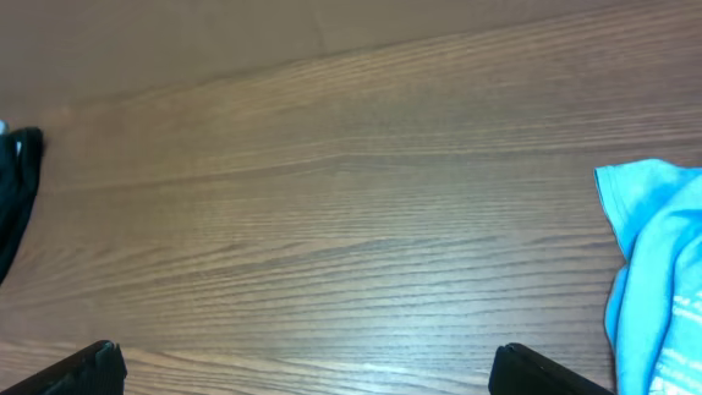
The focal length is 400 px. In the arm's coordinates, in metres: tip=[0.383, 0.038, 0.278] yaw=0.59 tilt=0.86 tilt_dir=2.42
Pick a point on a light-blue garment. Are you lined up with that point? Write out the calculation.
Light-blue garment: at (653, 305)
Going straight down, the gripper lands at: (399, 377)
Offset right in the picture ≈ 0.190 m
Offset up in the picture ≈ 0.048 m
Picture right, in the arm's axes = (cos(yaw), sin(yaw)) = (cos(0.59), sin(0.59)) = (0.831, 0.556)
Picture up, in the arm's axes = (-sin(yaw), cos(yaw)) = (-0.556, 0.831)
Move = offset right × picture right + offset up × picture up = 0.190 × (0.831, 0.556) + 0.048 × (-0.556, 0.831) = (0.131, 0.146) m
Target = tip + move = (0.383, 0.038) + (0.131, 0.146) = (0.514, 0.184) m
Length of the move = √(0.131² + 0.146²) = 0.196 m
Lined up (within 0.02 m)? 0.196 ≥ 0.02, so no
